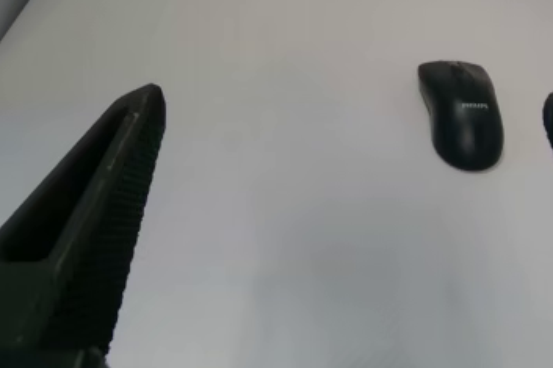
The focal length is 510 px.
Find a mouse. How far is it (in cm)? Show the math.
Position in the image: (455, 82)
Endpoints: (431, 121), (496, 107)
Apparent size = √((496 − 431)² + (121 − 107)²) = 66 px
Actual size ≈ 5.0 cm
Depth = focal length × actual size / apparent size = 510 × 5.0 / 66 = 38.6 cm
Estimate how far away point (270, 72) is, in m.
0.451
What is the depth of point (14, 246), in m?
0.077
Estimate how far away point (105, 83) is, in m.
0.430
